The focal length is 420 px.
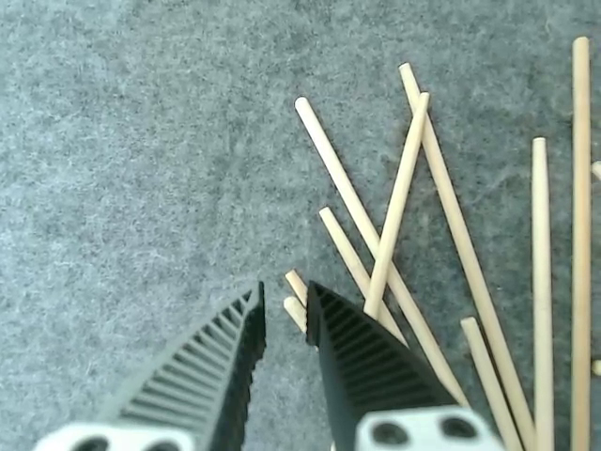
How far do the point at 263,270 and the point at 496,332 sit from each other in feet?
0.307

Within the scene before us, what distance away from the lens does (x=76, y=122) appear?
0.593 ft

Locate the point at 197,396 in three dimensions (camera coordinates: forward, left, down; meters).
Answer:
(0.083, 0.020, 0.033)

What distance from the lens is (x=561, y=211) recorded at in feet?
0.562

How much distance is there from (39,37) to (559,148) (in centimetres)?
22.6

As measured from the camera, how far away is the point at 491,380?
0.530 feet

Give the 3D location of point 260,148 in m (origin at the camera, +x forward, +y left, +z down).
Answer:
(0.177, 0.016, -0.032)

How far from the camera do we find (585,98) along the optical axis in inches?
6.83

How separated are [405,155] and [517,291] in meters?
0.070

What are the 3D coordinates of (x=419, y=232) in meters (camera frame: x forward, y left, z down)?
(0.172, -0.049, 0.003)

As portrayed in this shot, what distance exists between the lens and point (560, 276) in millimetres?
169

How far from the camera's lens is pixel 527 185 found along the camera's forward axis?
0.566 ft

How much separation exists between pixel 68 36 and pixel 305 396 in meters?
0.182

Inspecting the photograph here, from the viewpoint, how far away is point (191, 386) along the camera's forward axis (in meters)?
0.085

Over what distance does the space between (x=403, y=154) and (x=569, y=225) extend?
72 millimetres

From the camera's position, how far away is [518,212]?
17.2cm

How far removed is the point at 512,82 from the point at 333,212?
0.093 m

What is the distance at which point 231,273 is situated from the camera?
17.2 centimetres
